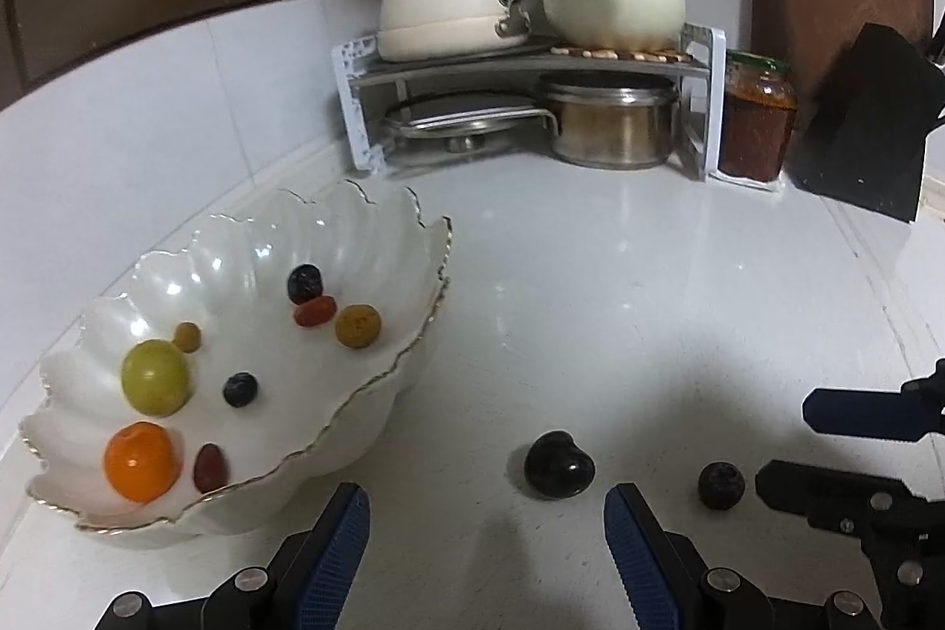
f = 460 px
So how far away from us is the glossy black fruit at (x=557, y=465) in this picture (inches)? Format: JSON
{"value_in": 7.1}
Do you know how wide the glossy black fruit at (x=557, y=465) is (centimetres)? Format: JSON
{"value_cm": 2.6}
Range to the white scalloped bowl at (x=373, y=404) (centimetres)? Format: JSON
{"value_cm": 16.6}
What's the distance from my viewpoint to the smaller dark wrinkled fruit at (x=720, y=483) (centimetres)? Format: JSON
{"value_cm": 17.2}
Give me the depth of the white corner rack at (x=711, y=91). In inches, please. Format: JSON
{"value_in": 13.2}
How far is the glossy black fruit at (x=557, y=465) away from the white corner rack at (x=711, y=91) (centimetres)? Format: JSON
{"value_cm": 38.7}
